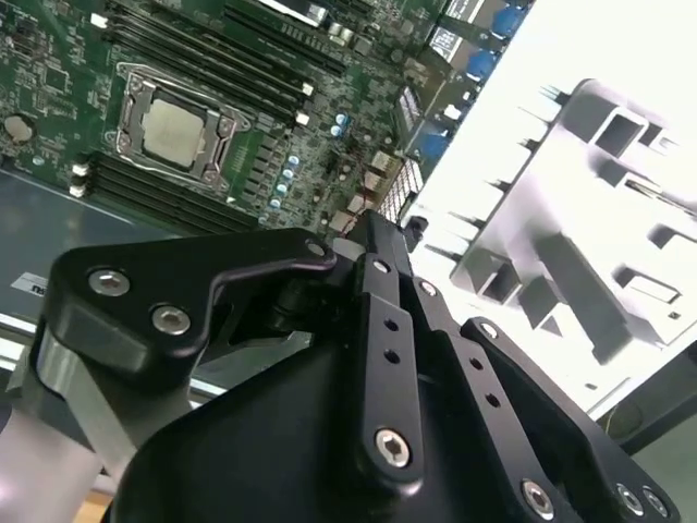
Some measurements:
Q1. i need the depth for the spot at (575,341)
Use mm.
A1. about 459 mm

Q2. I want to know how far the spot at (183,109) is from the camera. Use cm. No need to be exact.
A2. about 32 cm

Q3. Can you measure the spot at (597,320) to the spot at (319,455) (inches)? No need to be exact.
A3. about 12 in

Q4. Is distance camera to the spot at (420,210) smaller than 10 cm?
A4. no

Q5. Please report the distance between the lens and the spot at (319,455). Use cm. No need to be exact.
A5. about 7 cm

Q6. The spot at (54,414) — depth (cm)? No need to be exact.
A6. about 8 cm

